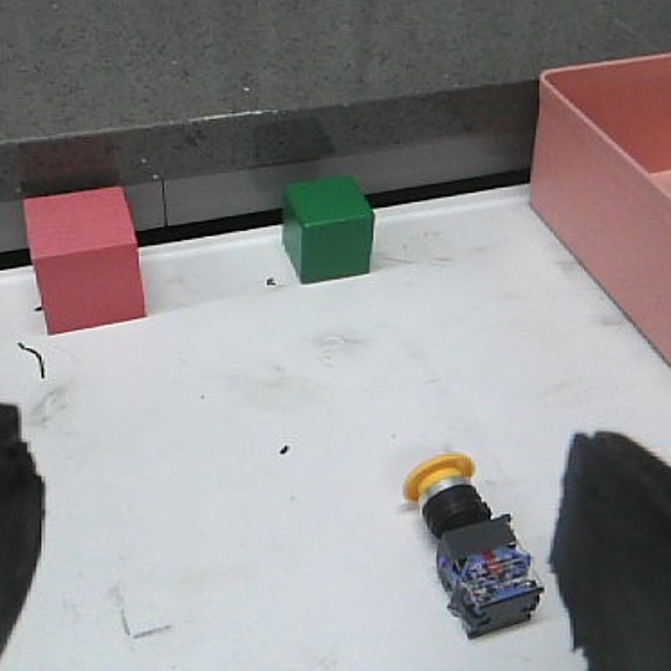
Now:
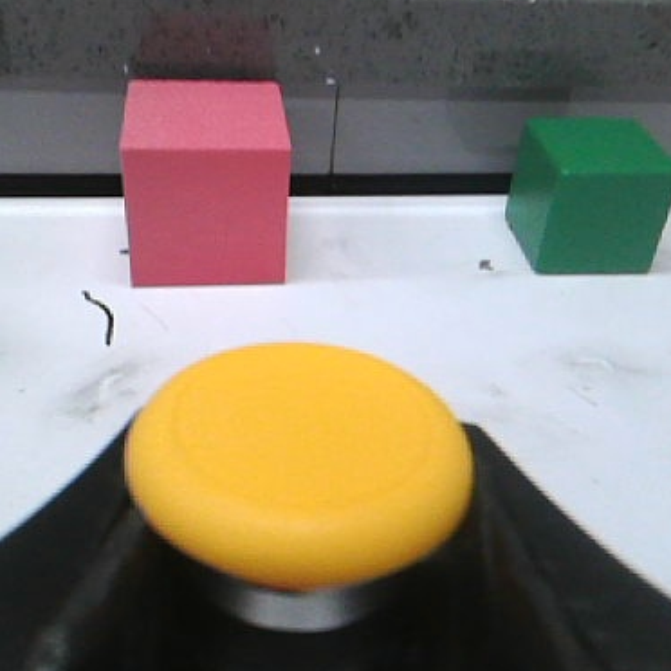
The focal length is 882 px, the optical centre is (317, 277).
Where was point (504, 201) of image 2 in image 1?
[281, 230]
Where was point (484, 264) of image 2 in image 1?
[269, 281]
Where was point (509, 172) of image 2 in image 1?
[281, 209]
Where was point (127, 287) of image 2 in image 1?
[45, 335]
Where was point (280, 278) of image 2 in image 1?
[142, 314]
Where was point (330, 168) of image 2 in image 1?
[165, 223]
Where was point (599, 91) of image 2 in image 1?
[330, 155]
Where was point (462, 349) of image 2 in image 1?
[257, 343]
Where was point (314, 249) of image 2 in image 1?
[162, 287]
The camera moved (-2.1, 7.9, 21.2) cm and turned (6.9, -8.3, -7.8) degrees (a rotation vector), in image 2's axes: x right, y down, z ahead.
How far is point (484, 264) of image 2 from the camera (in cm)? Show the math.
In image 1: (269, 281)
Lens distortion: small
Without the rotation = (269, 281) rotated by (-6.9, 8.3, 7.8) degrees = (390, 390)
Disparity in y = 390 - 264 = 126 px
Pixels from centre = 390 - 277 = 113 px
Depth = (focal length · move down - pixels from centre · move ahead) / disparity = (882 · 7.9 - 113 · 21.2) / 126 = (6967.8 - 2395.6) / 126 = 4572.2 / 126 = 36.3 cm
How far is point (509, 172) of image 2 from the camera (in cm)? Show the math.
In image 1: (281, 209)
Lens distortion: small
Without the rotation = (281, 209) rotated by (-6.9, 8.3, 7.8) degrees = (411, 320)
Disparity in y = 320 - 172 = 148 px
Pixels from centre = 320 - 277 = 43 px
Depth = (focal length · move down - pixels from centre · move ahead) / disparity = (882 · 7.9 - 43 · 21.2) / 148 = (6967.8 - 911.6) / 148 = 6056.2 / 148 = 40.9 cm
